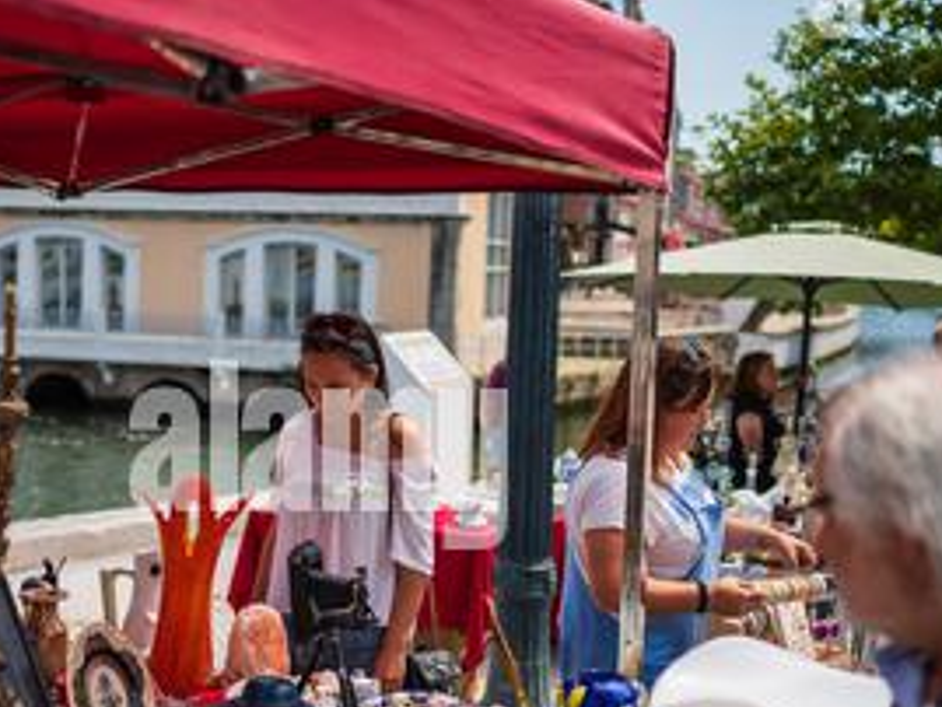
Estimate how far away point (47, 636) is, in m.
2.740
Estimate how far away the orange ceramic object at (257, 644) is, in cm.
284.6
